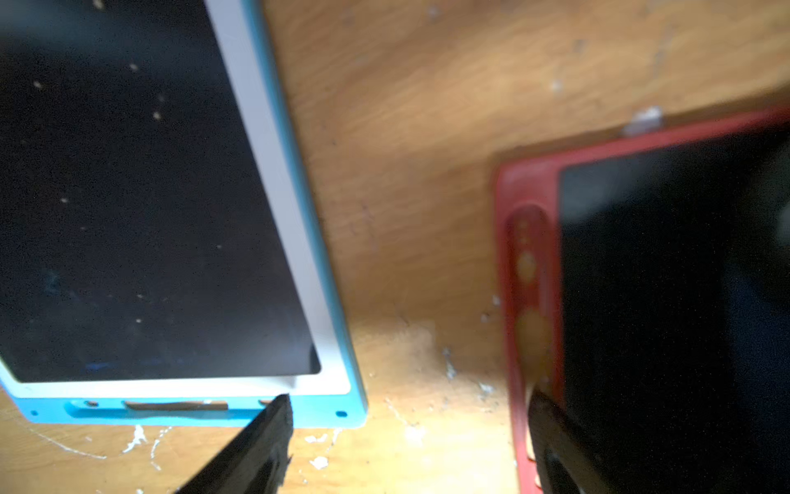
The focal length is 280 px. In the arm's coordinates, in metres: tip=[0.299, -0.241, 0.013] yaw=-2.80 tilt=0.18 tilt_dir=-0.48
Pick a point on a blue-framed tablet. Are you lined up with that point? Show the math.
Blue-framed tablet: at (149, 213)
Going straight down, the gripper lands at: (403, 396)
Offset right in the image ≈ -0.079 m
Offset up in the image ≈ 0.061 m
Image right, in the arm's axes = (cos(yaw), sin(yaw)) = (cos(-2.80), sin(-2.80)) = (-0.942, -0.335)
Image up, in the arm's axes = (-sin(yaw), cos(yaw)) = (0.335, -0.942)
Move = offset right · image right + offset up · image up = -0.079 · (-0.942, -0.335) + 0.061 · (0.335, -0.942) = (0.095, -0.031) m
Target = tip + move = (0.299, -0.241) + (0.095, -0.031) = (0.394, -0.272) m
Distance to move = √(0.095² + (-0.031)²) = 0.100 m
Lined up (within 0.02 m)? 0.100 ≥ 0.02, so no
